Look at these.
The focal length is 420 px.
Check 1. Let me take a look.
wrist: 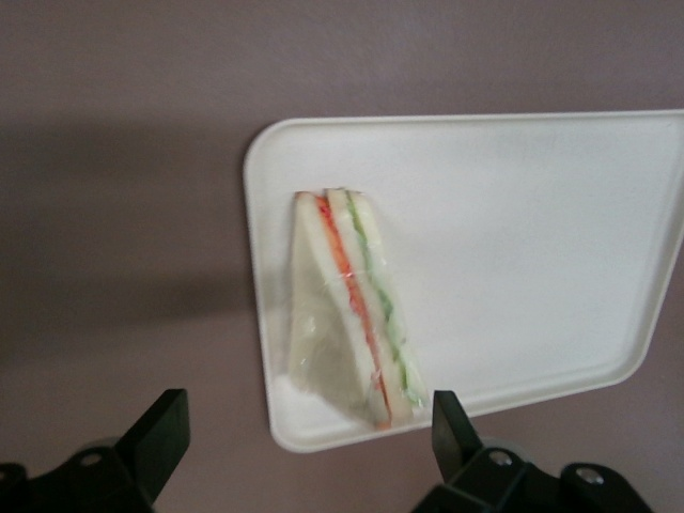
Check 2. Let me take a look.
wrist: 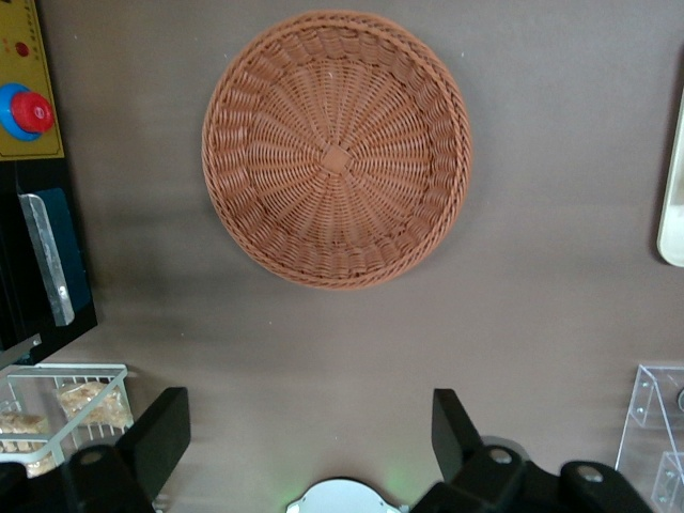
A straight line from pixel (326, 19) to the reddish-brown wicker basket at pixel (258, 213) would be 22.8 centimetres long.
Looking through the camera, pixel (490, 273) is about 52.7 centimetres away.
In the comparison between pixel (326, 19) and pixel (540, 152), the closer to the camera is pixel (326, 19).
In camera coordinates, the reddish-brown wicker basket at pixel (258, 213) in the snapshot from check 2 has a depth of 51.6 centimetres.
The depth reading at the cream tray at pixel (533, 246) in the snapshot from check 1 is 34.2 centimetres.
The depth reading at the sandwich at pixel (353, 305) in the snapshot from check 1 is 25.7 centimetres.
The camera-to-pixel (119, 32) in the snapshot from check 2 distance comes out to 47.7 centimetres.
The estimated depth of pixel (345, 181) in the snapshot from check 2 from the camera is 49.6 centimetres.
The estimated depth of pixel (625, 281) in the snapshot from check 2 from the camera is 51.3 centimetres.
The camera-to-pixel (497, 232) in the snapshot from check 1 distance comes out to 32.7 centimetres.
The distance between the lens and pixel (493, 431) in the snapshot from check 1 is 41.4 centimetres.
